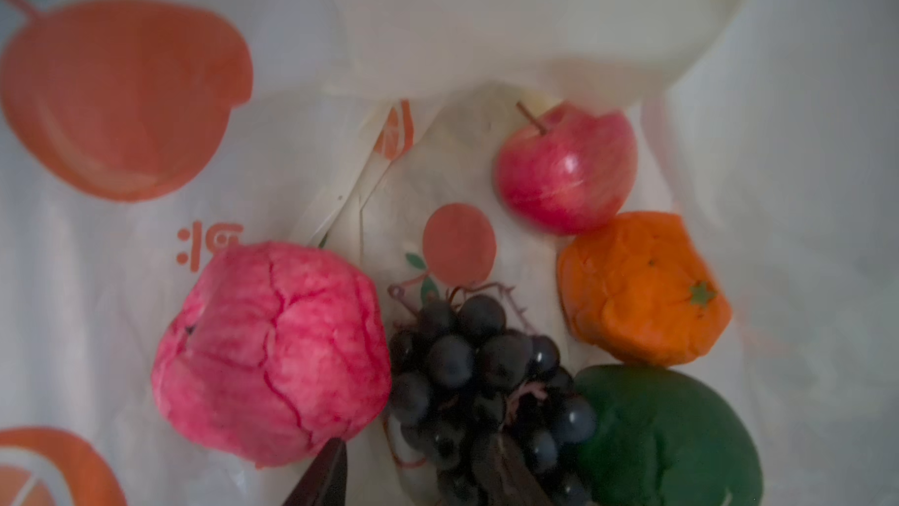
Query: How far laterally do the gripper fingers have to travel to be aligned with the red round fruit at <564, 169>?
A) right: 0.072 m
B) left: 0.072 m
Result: A
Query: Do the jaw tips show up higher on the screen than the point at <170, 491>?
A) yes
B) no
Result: A
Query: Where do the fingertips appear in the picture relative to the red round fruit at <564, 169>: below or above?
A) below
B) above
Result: A
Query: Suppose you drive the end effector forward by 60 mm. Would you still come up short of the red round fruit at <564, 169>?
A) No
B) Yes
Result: B
